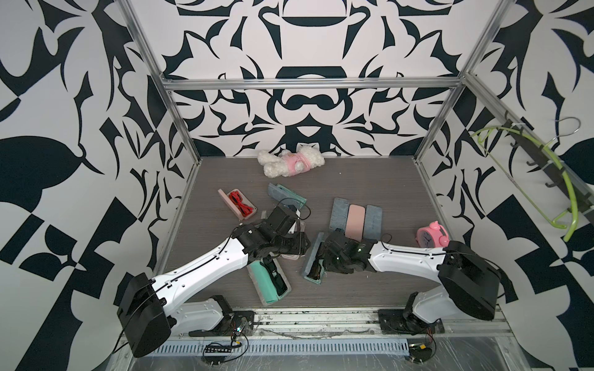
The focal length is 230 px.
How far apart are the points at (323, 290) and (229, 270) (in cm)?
43.9
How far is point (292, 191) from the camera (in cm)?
107.0
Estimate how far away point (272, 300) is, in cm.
78.8
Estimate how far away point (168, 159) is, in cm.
102.6
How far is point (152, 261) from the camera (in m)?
0.914
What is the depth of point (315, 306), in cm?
78.2
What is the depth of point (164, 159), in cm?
99.2
